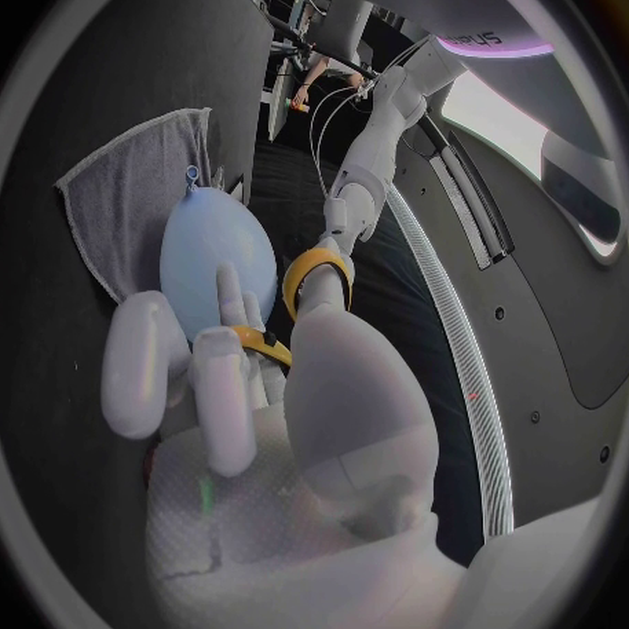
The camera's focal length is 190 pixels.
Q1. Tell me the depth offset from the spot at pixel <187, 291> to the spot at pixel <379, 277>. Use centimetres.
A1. 121 cm

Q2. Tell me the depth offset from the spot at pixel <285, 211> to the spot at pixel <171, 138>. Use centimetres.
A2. -121 cm

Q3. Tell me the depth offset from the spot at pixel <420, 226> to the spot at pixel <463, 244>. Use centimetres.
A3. -50 cm

